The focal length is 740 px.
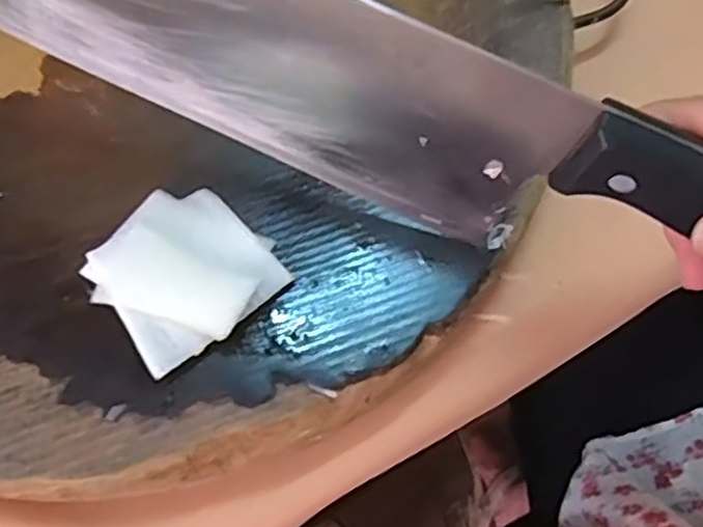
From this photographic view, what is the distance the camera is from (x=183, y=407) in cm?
24.3

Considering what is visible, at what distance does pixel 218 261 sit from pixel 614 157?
0.13m

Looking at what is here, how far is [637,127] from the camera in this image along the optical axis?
191mm

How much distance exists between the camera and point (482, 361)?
0.29 metres

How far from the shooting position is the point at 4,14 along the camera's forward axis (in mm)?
239

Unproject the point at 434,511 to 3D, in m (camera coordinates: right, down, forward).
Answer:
(0.105, 0.312, 0.934)

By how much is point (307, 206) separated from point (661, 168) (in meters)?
0.12

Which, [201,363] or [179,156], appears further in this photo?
[179,156]

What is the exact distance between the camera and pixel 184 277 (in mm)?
249

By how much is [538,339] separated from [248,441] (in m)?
0.12

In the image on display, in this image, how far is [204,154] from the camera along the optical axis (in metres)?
0.27

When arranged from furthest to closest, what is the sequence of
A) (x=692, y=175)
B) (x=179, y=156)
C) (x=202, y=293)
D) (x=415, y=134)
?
(x=179, y=156) → (x=202, y=293) → (x=415, y=134) → (x=692, y=175)

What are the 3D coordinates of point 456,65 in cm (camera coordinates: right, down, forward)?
(2.8, -5.2, 19.6)

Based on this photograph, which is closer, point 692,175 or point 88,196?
point 692,175

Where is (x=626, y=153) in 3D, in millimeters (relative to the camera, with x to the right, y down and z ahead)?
(72, -29, 195)

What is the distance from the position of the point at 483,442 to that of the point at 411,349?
1.908ft

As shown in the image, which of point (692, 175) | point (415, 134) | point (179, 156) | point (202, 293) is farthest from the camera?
point (179, 156)

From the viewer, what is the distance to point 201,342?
0.24 meters

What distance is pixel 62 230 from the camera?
26.5 centimetres

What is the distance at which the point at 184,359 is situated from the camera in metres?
0.24

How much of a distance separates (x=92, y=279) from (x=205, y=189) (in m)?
0.05

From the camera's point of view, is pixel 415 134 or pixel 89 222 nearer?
pixel 415 134

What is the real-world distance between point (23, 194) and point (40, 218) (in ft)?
0.04
